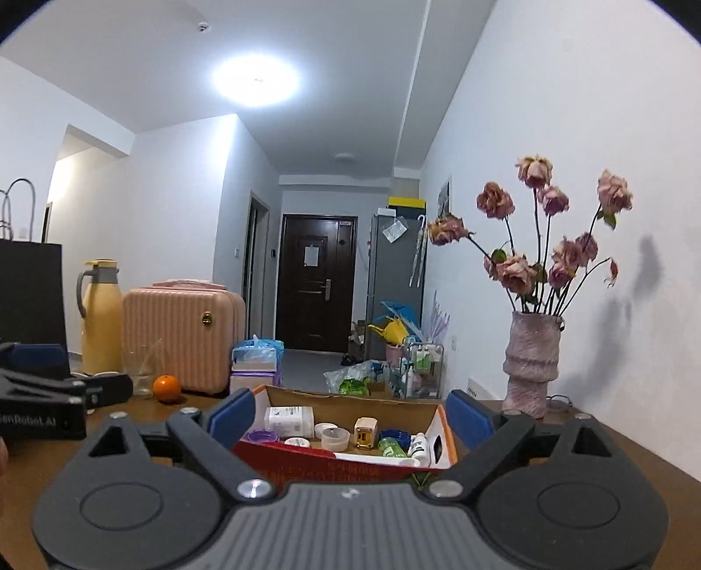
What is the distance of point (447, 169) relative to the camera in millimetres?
2253

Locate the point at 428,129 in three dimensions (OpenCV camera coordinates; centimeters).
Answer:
(69.7, -173.0, 260.2)

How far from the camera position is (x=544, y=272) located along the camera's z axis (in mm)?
582

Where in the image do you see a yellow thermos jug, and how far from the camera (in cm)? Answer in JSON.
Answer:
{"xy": [102, 316], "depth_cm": 65.3}

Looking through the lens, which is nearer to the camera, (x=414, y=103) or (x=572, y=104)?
(x=572, y=104)

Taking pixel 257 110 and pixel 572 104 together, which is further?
pixel 257 110

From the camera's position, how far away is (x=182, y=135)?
104.35 inches

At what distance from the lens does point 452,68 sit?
5.396 feet

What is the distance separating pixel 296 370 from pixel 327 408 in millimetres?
3464

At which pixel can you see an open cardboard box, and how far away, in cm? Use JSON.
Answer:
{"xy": [349, 466], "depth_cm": 33.3}

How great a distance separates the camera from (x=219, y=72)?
1898 mm

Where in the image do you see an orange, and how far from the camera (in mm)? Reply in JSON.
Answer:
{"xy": [167, 388], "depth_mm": 587}

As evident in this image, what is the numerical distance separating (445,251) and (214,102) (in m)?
2.498

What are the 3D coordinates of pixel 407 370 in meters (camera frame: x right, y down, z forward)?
(0.382, 0.379, 2.238)

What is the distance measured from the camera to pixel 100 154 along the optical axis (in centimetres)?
265.0

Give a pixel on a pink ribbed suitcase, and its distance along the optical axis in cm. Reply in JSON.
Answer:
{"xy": [184, 340], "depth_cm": 64.8}

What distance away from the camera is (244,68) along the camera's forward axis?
1.900 meters

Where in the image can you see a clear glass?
[141,371]

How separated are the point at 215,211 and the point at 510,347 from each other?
2.783 m

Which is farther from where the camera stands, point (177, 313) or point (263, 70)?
point (263, 70)

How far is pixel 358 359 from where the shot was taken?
4283 millimetres

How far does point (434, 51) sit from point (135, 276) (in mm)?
3210
